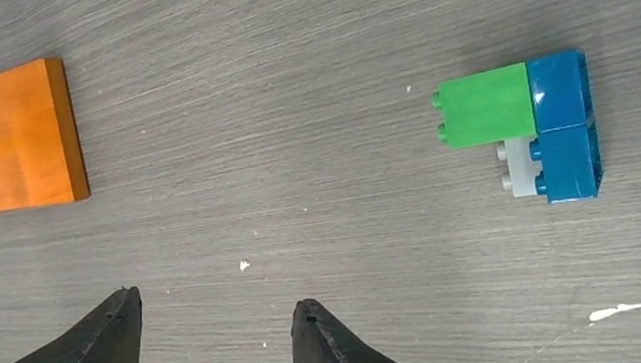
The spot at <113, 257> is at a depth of 49.0 centimetres.
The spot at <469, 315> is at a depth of 36.9 centimetres.
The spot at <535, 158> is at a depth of 28.5 centimetres.
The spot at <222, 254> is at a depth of 44.0 centimetres.
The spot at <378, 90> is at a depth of 37.1 centimetres.
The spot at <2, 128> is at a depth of 49.6 centimetres.
